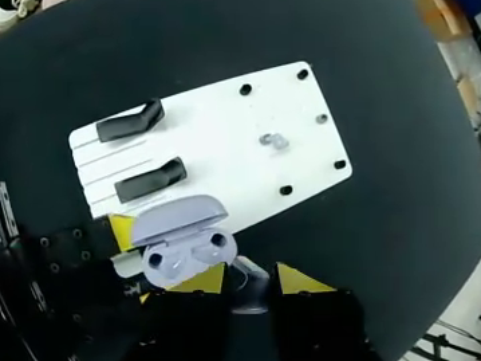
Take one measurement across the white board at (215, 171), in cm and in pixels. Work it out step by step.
Real size ≈ 15.8 cm
Opposite edges: (188, 91), (235, 231)
Size in the image = sqrt((235 - 188)^2 + (231 - 91)^2) = 148 px
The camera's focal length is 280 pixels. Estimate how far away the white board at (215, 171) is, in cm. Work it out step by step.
Depth = focal length * real size / size in the image = 280 * 15.8 / 148 = 29.9 cm
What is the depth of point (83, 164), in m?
0.25
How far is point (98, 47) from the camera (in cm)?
27.9
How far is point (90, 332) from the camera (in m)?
0.12
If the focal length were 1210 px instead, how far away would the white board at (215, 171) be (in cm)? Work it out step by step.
Depth = focal length * real size / size in the image = 1210 * 15.8 / 148 = 129.2 cm
